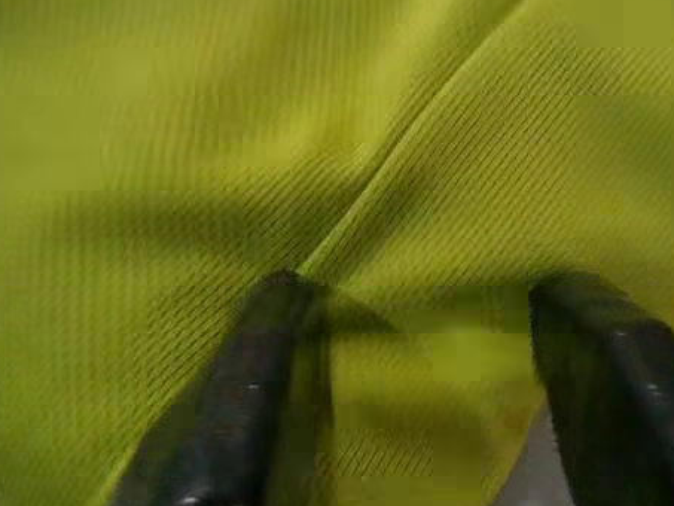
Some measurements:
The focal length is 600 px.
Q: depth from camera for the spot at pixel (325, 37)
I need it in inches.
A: The depth is 4.2 inches.
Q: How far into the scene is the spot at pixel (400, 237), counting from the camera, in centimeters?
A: Its depth is about 9.6 centimeters.
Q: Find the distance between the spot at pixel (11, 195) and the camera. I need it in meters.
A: 0.098 meters or so.
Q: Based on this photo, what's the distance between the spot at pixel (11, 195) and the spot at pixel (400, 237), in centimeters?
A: roughly 6.2 centimeters
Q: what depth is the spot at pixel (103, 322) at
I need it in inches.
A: I'd estimate 3.6 inches.
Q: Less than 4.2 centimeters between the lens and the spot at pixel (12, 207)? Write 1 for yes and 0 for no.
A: 0
